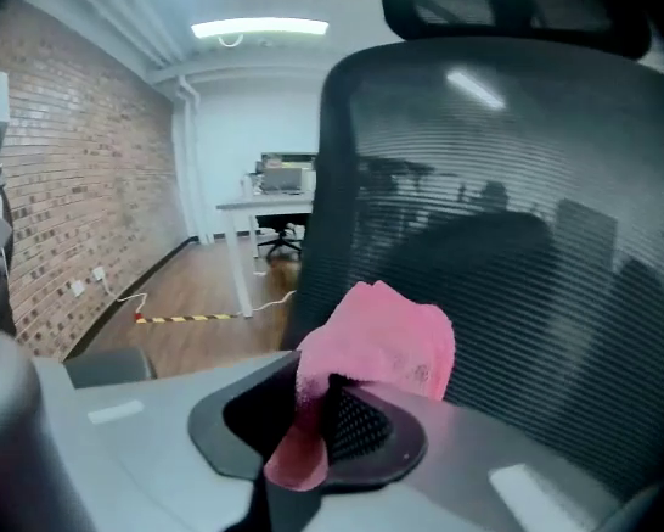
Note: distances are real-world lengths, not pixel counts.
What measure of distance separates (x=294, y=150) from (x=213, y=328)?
8.342ft

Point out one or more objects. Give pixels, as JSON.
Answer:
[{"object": "soft pink cloth", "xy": [390, 336]}, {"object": "black mesh-backed office chair", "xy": [506, 227]}]

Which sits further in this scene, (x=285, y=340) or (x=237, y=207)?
(x=237, y=207)

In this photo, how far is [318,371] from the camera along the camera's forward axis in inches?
3.30

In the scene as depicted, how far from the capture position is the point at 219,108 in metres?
1.812

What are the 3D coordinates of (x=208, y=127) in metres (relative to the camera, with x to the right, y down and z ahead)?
(-1.682, -1.967, 1.873)

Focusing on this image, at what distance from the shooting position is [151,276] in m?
1.451

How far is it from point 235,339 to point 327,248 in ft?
3.518

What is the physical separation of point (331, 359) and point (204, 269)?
2.092m

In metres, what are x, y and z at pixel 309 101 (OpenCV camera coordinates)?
(-0.277, -2.390, 2.133)

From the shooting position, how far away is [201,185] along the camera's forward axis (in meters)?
2.175

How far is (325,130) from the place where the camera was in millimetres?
169

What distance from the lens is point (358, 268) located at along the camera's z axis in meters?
0.140

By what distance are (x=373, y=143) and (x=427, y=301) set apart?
0.132 meters

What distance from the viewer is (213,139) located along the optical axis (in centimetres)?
197.0

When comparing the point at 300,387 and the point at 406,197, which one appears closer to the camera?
the point at 300,387

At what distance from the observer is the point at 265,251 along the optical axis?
219.0 centimetres

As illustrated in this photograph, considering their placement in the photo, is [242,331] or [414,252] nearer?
[414,252]
